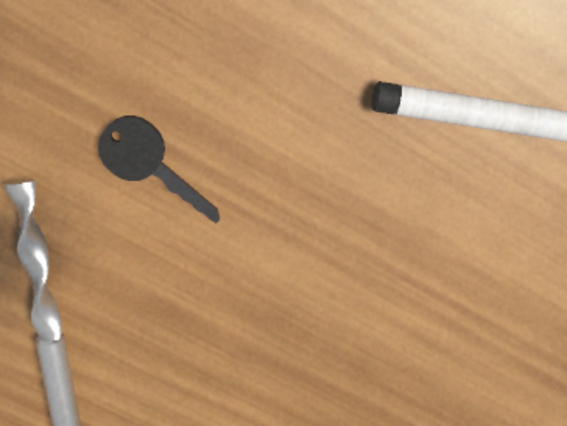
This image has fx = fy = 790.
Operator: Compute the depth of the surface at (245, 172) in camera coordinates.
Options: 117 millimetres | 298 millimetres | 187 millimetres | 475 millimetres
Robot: 298 millimetres
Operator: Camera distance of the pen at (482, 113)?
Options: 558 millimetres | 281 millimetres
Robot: 281 millimetres
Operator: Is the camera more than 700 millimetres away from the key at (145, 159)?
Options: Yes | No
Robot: No
